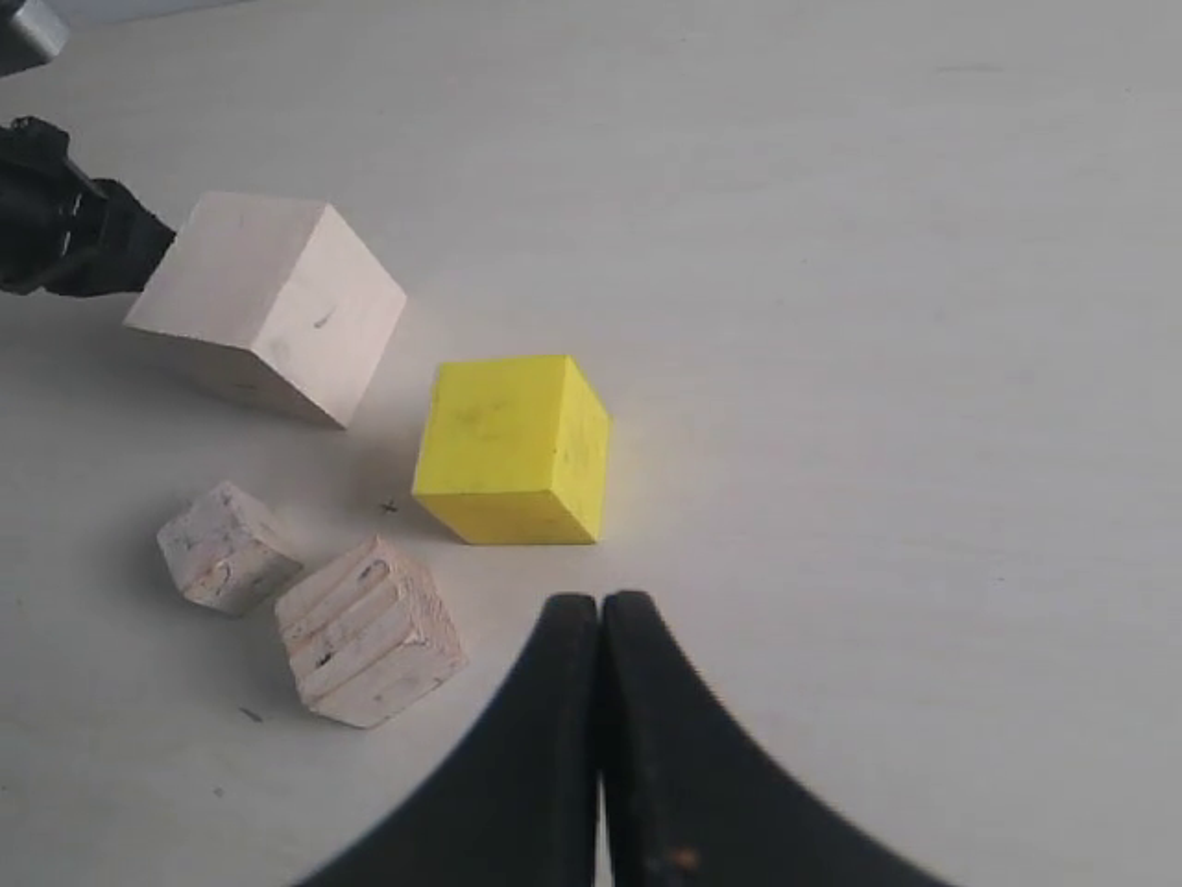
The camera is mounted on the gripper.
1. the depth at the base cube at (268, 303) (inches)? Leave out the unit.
15.1
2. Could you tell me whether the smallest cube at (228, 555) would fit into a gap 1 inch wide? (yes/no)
no
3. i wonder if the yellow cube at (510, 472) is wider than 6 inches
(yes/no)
no
